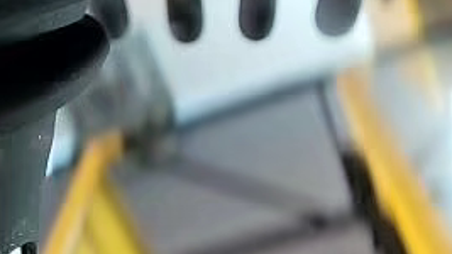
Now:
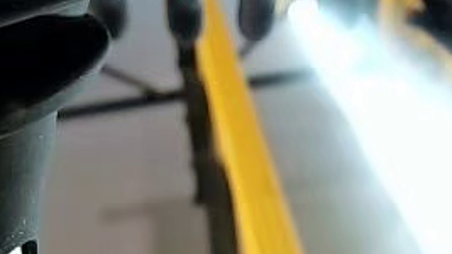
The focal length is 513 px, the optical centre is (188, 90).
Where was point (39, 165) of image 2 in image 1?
on the gripper
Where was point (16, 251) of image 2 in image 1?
on the gripper
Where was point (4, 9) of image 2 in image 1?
on the gripper
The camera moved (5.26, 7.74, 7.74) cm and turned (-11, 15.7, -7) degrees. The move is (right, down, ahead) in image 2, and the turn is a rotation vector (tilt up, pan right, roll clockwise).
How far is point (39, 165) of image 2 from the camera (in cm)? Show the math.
Match in image 1: it moves with the camera, so can't triangulate
Depth ~ 6.5 cm
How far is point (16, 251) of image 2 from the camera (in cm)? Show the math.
Match in image 1: it moves with the camera, so can't triangulate
Depth ~ 6.7 cm
